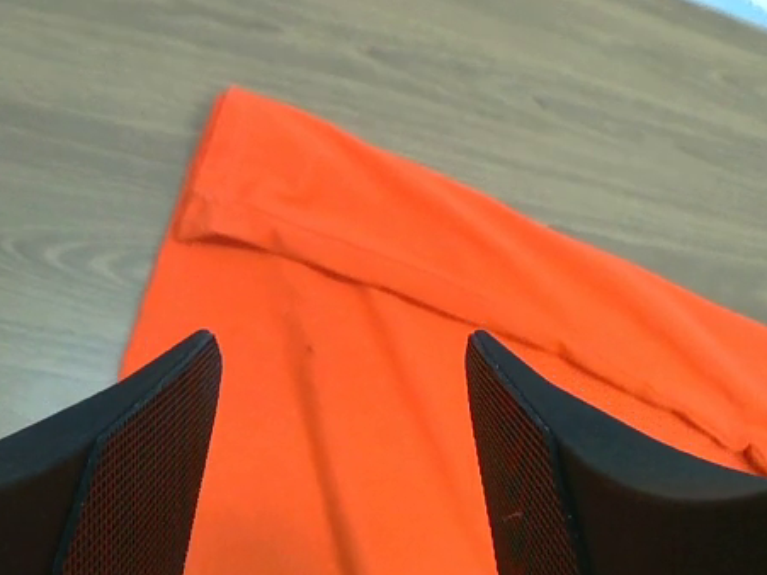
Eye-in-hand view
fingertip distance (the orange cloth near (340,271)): 0.212 m
